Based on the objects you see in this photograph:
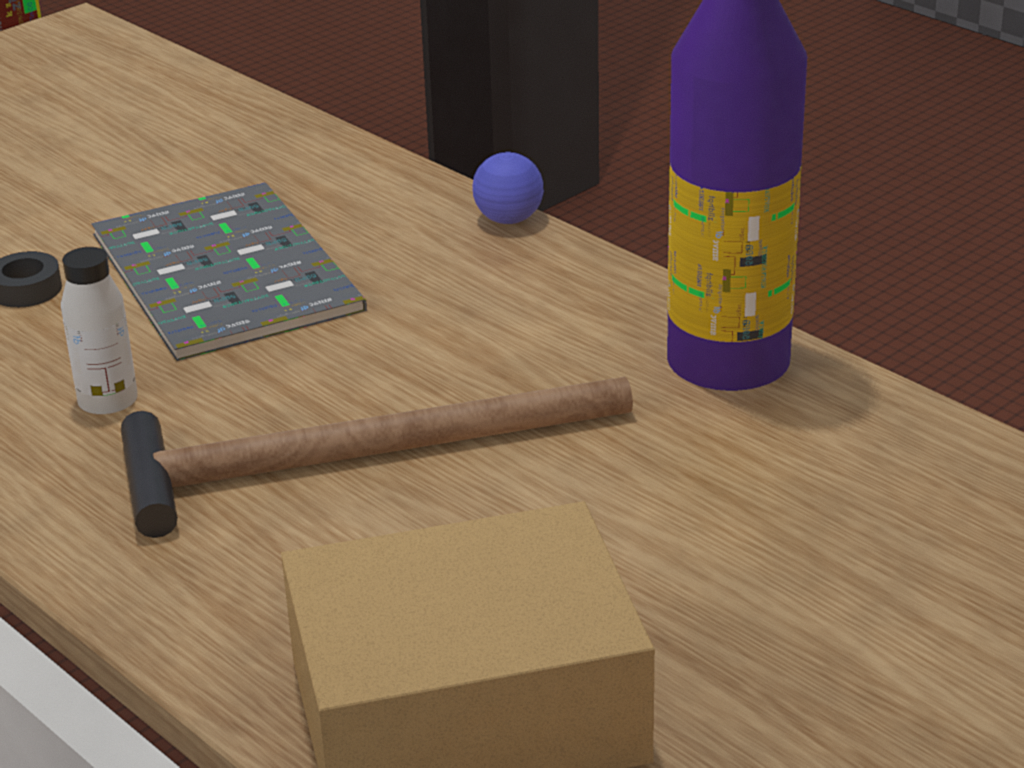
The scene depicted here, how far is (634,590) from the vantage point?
1.211 meters

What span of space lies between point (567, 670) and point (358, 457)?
34.5cm

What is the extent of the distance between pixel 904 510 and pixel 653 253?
6.220ft

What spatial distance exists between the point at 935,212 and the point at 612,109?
0.657 meters

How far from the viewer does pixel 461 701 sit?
102.8 cm

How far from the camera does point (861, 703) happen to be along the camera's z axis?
1121 mm

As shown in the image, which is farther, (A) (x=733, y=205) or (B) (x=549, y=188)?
(B) (x=549, y=188)

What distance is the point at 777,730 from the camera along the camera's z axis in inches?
43.48

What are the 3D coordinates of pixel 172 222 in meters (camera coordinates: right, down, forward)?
(-0.273, -0.130, 1.606)

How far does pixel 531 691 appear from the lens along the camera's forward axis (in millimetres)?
1036

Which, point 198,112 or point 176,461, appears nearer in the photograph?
point 176,461

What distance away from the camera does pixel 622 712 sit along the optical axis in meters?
1.060

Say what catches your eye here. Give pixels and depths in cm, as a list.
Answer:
- ball (507, 188): 157.2 cm

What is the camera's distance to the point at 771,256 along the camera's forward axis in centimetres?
134.3

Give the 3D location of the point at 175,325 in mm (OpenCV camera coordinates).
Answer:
(-247, -43, 1470)

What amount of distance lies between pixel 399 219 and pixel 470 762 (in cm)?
66.3

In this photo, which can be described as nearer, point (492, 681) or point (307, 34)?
point (492, 681)

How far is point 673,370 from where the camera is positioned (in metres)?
1.416
